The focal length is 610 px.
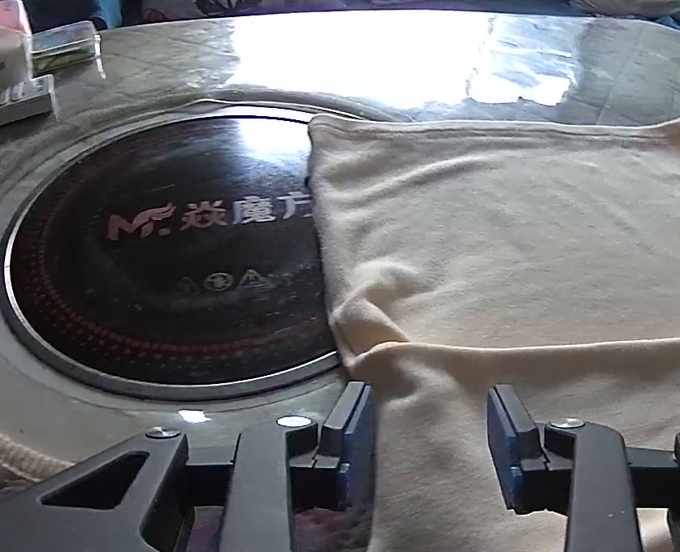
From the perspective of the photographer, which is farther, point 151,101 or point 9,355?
point 151,101

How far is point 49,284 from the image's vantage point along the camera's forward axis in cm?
26.9

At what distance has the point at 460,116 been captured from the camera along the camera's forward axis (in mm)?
402

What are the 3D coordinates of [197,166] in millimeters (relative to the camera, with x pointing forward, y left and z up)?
(350, 86, 64)

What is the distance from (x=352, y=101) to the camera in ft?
1.367

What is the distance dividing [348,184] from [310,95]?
0.130 meters

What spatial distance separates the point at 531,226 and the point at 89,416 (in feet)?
0.745

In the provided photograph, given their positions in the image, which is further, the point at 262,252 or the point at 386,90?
the point at 386,90

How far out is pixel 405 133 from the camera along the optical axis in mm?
369

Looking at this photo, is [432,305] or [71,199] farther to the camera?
[71,199]

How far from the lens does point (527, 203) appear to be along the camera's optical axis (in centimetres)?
31.5

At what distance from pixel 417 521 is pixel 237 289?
0.142 m

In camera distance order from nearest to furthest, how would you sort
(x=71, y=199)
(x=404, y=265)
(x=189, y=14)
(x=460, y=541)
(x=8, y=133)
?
(x=460, y=541)
(x=404, y=265)
(x=71, y=199)
(x=8, y=133)
(x=189, y=14)

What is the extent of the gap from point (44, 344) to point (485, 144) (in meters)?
0.277

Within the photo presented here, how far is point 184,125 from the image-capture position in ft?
1.276

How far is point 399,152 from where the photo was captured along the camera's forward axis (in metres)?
0.354

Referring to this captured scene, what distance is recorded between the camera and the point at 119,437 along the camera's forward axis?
207 millimetres

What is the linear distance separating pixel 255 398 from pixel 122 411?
52 millimetres

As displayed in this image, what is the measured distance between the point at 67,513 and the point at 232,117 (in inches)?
14.07

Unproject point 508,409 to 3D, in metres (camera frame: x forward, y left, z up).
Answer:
(0.120, -0.035, -0.028)

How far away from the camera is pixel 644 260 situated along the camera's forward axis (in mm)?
277

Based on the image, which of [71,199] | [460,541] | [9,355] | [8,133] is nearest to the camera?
[460,541]

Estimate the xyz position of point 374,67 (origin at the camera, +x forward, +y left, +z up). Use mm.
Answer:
(467, -25, 168)
